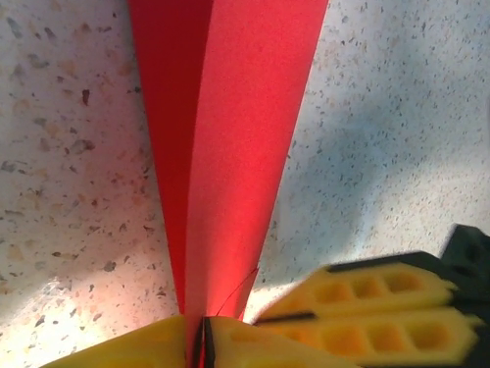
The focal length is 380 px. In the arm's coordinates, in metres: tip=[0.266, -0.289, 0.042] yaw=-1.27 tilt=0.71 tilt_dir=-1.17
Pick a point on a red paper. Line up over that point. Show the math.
Red paper: at (227, 26)
Going straight down, the gripper lands at: (131, 273)
Error right in the image ≈ 0.032 m
Error up in the image ≈ 0.069 m
Image right, in the arm's axes = (cos(yaw), sin(yaw)) = (cos(-1.27), sin(-1.27)) = (0.296, -0.955)
Image up, in the arm's axes = (-sin(yaw), cos(yaw)) = (0.955, 0.296)
Move = error right × image right + error up × image up = 0.032 × (0.296, -0.955) + 0.069 × (0.955, 0.296) = (0.075, -0.010) m
New position = tip + move = (0.266, -0.289) + (0.075, -0.010) = (0.341, -0.299) m
Length of the move = √(0.075² + (-0.010)²) = 0.076 m
Lined up before the move (within 0.02 m)? 0.076 ≥ 0.02, so no
